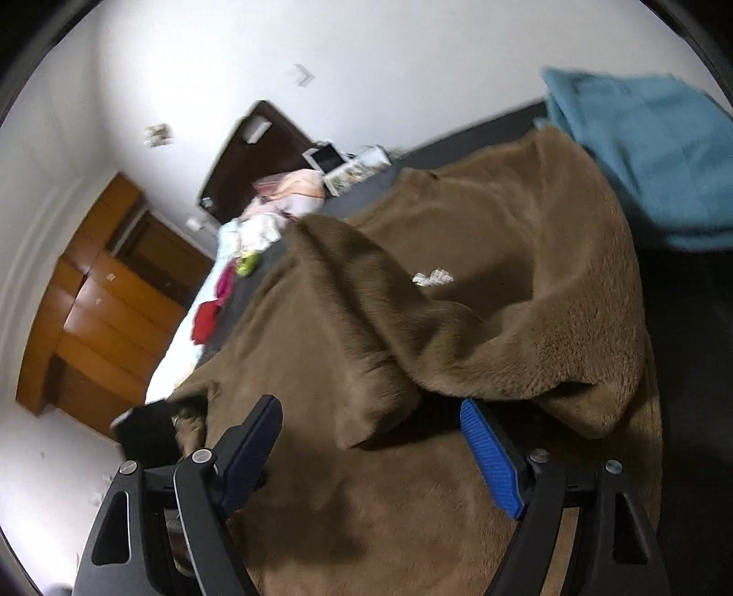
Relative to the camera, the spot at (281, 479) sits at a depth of 9 inches.
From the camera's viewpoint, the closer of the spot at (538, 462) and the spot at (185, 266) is the spot at (538, 462).
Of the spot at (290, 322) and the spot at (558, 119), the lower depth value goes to the spot at (558, 119).
